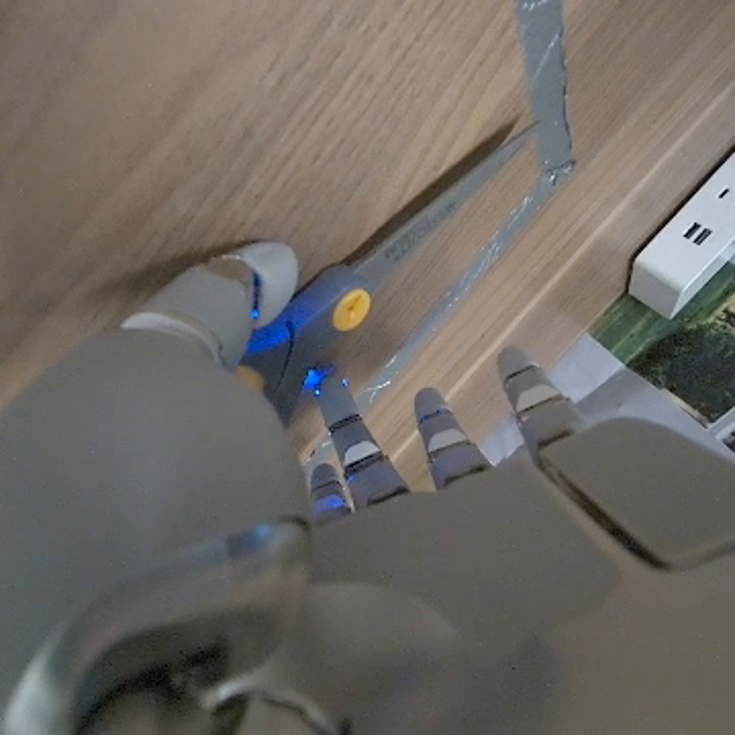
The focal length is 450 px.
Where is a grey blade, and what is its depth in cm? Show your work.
Location: (376, 266)
Opposite edges: (364, 278), (518, 132)
Span in pixels = √((518 - 364)² + (278 - 132)²) = 212 px
Physical span ≈ 7.7 cm
Depth = focal length · physical span / span in pixels = 450 · 7.7 / 212 = 16.3 cm
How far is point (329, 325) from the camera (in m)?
0.160
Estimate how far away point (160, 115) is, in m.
0.100
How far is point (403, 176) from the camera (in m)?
0.157
